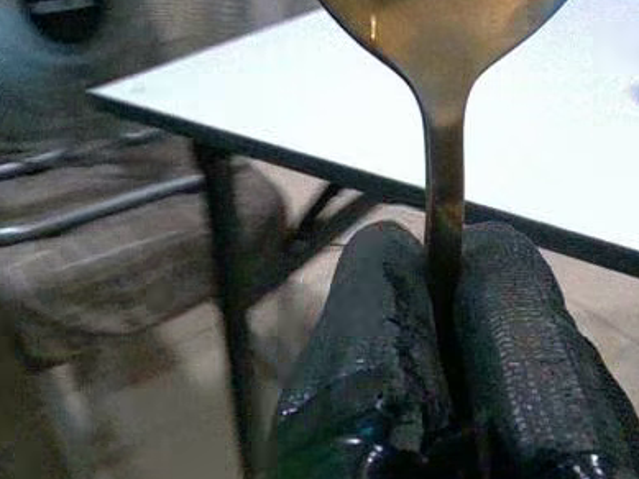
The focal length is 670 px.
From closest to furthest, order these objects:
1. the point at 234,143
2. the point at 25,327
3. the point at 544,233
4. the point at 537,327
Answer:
the point at 537,327 < the point at 544,233 < the point at 234,143 < the point at 25,327

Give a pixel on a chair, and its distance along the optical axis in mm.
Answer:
(69, 222), 866 mm

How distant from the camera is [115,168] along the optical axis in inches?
38.46

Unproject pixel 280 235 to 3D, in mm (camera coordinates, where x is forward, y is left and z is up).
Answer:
(909, 52, 7)

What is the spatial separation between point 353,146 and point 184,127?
143mm

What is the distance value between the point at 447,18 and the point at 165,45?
0.817 m

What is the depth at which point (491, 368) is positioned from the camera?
0.064m

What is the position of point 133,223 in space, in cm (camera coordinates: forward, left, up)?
(86.5, 23.1, 2.1)

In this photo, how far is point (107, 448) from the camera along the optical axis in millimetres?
1044

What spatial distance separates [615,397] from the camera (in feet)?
0.204

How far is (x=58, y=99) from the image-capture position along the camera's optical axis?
0.843 m

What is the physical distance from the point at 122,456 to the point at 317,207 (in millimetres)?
580

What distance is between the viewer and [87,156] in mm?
1000

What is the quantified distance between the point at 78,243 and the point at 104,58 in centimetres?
22.7

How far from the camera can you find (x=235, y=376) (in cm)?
69.9

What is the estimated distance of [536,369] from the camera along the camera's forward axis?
6.2 centimetres

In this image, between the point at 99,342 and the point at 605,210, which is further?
the point at 99,342

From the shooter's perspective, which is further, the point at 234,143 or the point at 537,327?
the point at 234,143
